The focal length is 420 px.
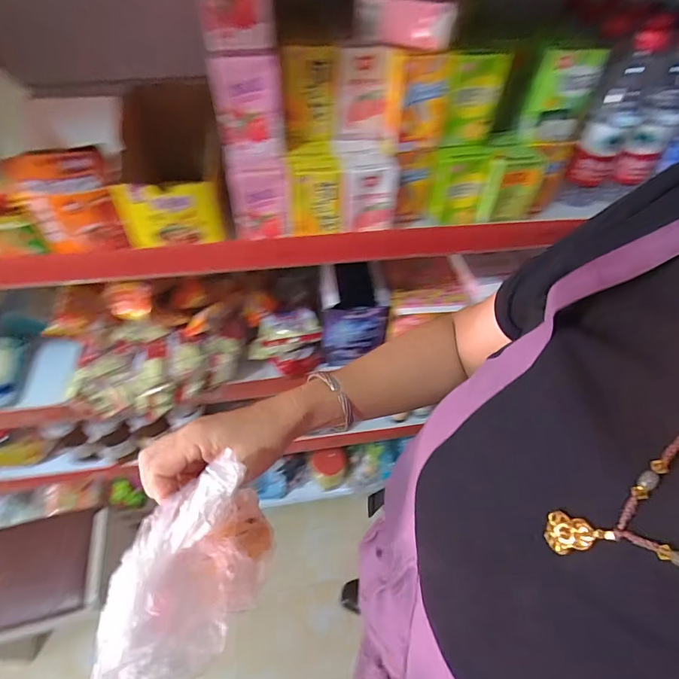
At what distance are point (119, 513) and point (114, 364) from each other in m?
0.604

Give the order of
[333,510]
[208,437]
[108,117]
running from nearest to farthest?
1. [208,437]
2. [108,117]
3. [333,510]

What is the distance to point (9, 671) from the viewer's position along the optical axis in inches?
39.36

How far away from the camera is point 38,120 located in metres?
0.522

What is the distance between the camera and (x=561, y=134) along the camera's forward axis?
1.874ft

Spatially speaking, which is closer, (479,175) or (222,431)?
(222,431)

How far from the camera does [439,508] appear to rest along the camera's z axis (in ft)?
0.864

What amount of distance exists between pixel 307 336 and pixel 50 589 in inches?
27.59

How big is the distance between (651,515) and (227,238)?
1.652 ft

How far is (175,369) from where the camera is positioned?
2.242 ft

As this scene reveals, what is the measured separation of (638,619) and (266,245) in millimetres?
502

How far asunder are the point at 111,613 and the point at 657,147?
0.826 metres

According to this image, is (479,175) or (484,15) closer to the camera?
(479,175)

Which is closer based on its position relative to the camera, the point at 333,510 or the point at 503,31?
the point at 503,31

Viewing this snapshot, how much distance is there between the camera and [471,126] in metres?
0.545

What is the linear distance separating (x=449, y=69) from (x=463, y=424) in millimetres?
430

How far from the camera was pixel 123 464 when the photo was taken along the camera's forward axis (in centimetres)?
94.1

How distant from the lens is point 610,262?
0.713ft

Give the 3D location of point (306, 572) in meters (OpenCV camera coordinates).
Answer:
(-0.094, 0.653, 1.174)

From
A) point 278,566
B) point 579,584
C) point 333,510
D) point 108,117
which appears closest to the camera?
point 579,584

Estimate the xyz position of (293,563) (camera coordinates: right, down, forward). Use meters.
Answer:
(-0.131, 0.632, 1.182)

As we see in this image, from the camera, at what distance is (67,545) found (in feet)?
2.806

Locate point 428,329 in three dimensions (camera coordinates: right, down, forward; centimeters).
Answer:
(8.8, -1.0, 41.2)
